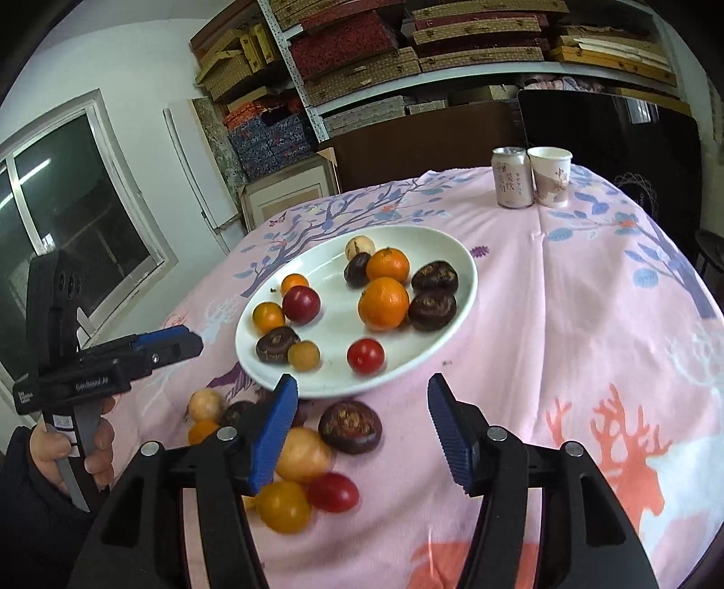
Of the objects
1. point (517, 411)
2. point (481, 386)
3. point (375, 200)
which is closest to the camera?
point (517, 411)

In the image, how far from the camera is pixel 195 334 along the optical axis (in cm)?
17.5

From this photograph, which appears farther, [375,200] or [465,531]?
[375,200]

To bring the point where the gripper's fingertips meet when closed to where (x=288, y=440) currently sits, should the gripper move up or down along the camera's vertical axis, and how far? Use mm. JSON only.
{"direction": "down", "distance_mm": 54}

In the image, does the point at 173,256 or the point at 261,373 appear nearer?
the point at 261,373

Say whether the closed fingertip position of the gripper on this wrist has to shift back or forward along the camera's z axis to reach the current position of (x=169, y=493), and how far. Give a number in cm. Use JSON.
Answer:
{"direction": "back", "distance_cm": 7.7}

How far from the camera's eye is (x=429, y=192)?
51.2cm

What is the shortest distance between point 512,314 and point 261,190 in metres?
1.50

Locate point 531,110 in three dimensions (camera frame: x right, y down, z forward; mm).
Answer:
(622, -735, 695)

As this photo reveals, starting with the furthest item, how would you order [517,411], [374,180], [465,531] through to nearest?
[374,180] > [517,411] > [465,531]

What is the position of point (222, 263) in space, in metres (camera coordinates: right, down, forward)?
(-0.333, -0.106, 0.591)

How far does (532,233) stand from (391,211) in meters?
0.27

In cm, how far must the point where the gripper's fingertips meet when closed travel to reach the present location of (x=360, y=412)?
6.1

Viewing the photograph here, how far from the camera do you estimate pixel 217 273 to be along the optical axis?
21.80 inches

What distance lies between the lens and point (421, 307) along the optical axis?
0.23 metres

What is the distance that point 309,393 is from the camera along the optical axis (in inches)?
7.47

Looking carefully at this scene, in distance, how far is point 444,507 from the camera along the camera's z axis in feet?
0.42

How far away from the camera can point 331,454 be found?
0.582 ft

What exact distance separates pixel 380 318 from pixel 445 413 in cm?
14.3

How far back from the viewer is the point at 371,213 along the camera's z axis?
0.53 metres

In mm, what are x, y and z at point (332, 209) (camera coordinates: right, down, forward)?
(-73, -231, 618)

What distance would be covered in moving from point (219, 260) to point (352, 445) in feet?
5.13

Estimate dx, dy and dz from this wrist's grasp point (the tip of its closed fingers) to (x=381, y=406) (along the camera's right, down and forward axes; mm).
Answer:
(12, 38, 75)

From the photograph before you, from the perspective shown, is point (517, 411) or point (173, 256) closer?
point (517, 411)

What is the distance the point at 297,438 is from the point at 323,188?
1.28 meters

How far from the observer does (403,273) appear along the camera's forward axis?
28.4 centimetres

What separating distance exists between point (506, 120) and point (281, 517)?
1.28 metres
